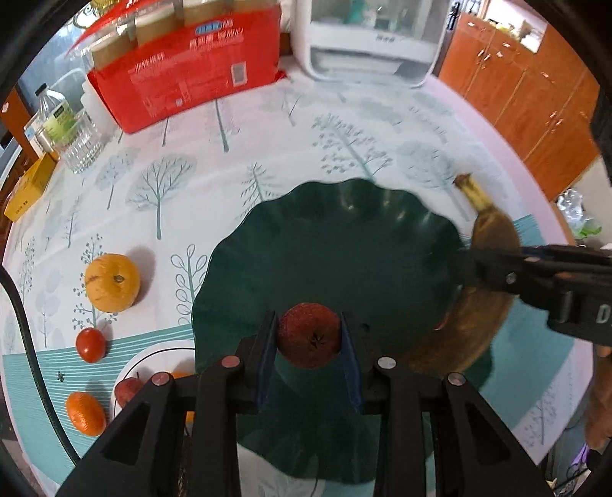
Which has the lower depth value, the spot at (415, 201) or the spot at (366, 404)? the spot at (366, 404)
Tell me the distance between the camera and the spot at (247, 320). 6.4 inches
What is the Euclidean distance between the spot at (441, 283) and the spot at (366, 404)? 5.8 inches
